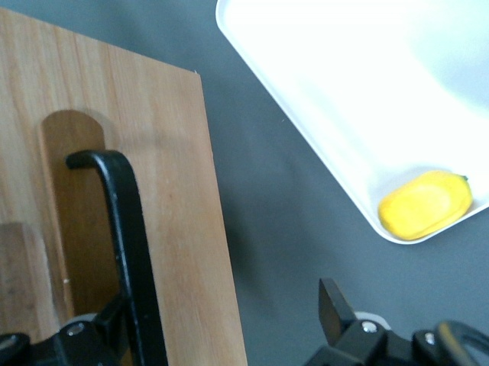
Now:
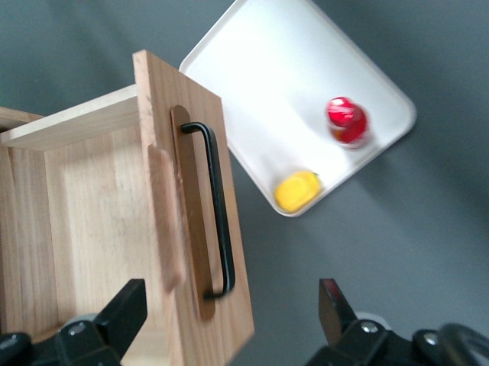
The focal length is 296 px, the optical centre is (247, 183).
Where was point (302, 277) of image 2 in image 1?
hidden
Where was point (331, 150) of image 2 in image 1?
out of view
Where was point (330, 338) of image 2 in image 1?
on the gripper
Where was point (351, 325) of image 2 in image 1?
on the gripper
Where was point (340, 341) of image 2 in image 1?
on the gripper
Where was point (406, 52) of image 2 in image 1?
out of view
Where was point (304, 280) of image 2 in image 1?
hidden
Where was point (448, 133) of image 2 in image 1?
out of view
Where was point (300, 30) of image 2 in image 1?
out of view
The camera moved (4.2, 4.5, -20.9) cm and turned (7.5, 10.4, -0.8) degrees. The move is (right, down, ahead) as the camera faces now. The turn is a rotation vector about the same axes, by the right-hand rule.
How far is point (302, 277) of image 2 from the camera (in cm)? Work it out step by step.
In image 1: hidden, so can't triangulate
Depth by eye ~ 52.3 cm
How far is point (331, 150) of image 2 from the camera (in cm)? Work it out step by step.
In image 1: out of view, so can't triangulate
Depth by eye ~ 50.3 cm
